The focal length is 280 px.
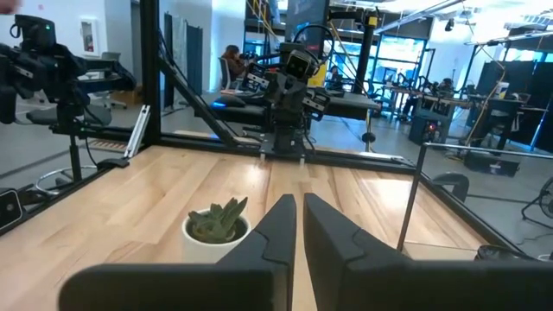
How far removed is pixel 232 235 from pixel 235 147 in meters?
0.496

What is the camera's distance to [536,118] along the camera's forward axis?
3906mm

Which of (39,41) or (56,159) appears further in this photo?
(56,159)

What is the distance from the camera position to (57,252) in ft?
1.126

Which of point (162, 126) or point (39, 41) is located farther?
point (162, 126)

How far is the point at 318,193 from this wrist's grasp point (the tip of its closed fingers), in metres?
0.493

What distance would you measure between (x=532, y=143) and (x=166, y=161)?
5.102 m

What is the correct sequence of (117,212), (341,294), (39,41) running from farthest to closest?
1. (39,41)
2. (117,212)
3. (341,294)

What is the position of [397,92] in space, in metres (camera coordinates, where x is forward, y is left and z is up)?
(4.574, -1.997, 1.075)

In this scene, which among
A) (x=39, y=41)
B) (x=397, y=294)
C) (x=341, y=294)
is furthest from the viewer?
(x=39, y=41)

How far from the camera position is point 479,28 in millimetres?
4255

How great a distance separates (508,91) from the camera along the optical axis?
408.4cm

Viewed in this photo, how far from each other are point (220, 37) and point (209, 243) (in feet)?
17.029

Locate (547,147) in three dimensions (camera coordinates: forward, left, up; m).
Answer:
(3.852, -3.768, 0.146)

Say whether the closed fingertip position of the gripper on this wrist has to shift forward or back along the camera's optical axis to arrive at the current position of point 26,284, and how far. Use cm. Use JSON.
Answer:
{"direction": "forward", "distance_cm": 18.5}

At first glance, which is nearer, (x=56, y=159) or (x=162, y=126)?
(x=162, y=126)

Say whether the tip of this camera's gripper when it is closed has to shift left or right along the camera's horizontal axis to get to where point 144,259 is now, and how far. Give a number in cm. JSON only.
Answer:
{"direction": "left", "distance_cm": 17.3}

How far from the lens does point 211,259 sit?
0.278 meters

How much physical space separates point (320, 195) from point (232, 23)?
16.061 feet

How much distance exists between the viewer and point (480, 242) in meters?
0.476

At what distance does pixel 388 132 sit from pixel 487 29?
6.771 feet

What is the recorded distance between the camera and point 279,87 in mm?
565

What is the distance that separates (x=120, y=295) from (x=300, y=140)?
76.3 cm

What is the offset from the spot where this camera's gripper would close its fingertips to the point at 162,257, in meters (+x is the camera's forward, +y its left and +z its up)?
(0.246, 0.154, -0.109)

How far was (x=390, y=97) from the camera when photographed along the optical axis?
15.466 feet

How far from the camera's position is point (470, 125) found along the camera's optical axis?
13.968 ft

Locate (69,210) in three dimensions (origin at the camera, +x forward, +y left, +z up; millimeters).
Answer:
(429, 317, -81)
